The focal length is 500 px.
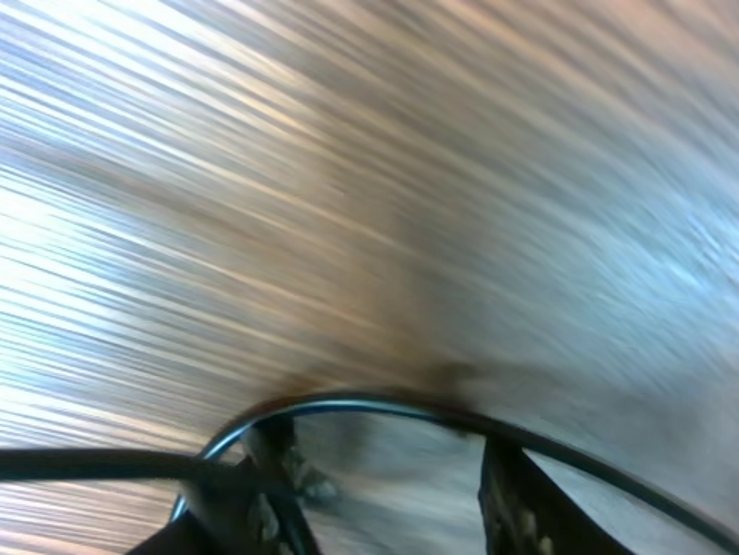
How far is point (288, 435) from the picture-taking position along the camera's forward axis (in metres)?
0.095

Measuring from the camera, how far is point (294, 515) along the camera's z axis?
0.318 feet

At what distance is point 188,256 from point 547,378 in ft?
0.226

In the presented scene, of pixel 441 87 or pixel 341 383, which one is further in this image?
pixel 341 383

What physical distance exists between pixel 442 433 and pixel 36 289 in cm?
7.5

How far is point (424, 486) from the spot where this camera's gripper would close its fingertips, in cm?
1.8

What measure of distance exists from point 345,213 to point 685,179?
0.185ft

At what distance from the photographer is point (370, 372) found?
0.091 meters

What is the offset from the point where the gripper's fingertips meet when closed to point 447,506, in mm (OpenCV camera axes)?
(14, 17, 15)

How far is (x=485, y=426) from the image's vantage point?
0.328 feet

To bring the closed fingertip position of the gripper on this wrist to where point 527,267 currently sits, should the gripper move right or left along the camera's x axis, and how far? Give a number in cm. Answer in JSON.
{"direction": "right", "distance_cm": 2.3}

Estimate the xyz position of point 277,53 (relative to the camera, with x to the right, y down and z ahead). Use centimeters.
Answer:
(-1.2, -3.0, 6.6)

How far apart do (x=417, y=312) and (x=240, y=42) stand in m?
0.049

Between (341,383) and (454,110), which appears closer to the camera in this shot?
(454,110)

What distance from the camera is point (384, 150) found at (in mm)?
73

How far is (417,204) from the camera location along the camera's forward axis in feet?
0.255

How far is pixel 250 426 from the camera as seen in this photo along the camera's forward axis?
94mm

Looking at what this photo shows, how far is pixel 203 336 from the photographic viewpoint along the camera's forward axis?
0.085 meters

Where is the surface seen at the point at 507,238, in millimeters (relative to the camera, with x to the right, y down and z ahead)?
(23, -6, 82)

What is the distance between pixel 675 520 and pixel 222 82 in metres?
0.141

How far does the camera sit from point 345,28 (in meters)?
0.066

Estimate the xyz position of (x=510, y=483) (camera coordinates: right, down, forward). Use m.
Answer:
(0.021, 0.030, 0.072)

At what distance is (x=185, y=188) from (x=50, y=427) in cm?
5.2

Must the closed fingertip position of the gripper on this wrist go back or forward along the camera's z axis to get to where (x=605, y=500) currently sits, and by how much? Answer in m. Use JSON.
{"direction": "forward", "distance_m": 0.020}
